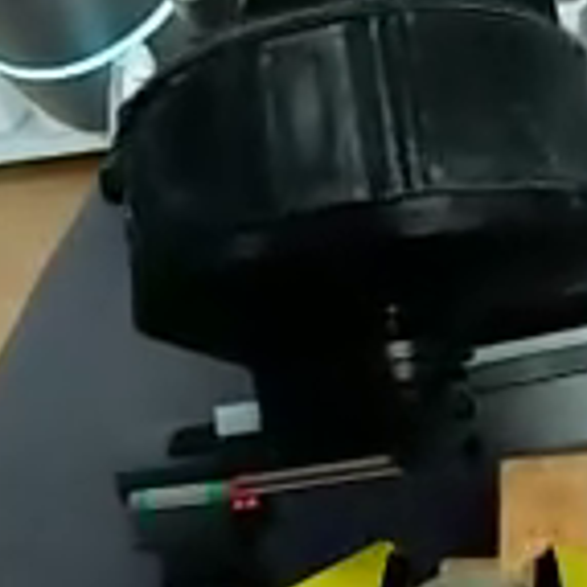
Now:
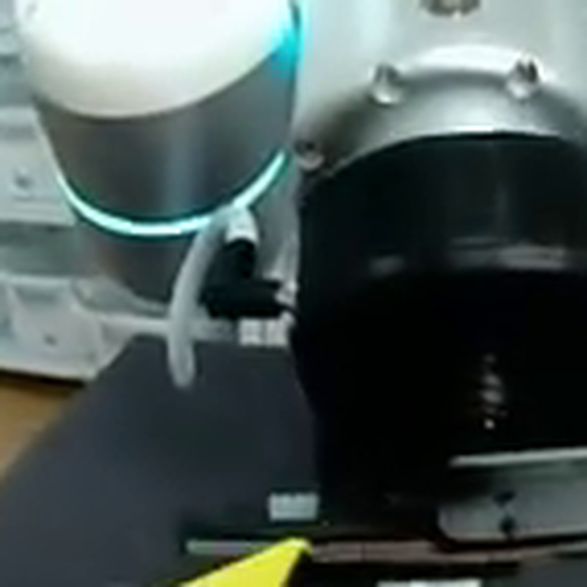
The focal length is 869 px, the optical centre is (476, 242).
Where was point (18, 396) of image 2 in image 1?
[56, 180]
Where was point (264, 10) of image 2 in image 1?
out of view
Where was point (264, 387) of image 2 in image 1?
hidden
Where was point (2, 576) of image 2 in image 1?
[39, 428]
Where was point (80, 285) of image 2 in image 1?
hidden
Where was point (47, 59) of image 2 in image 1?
out of view
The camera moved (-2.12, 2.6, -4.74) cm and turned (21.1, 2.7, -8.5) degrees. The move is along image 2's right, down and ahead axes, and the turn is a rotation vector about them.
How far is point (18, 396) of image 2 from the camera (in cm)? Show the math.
Same point in image 1: (56, 180)
Lens distortion: too large to triangulate
Depth ≈ 209.3 cm
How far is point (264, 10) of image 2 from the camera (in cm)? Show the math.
Same point in image 1: out of view, so can't triangulate
Depth ≈ 27.5 cm
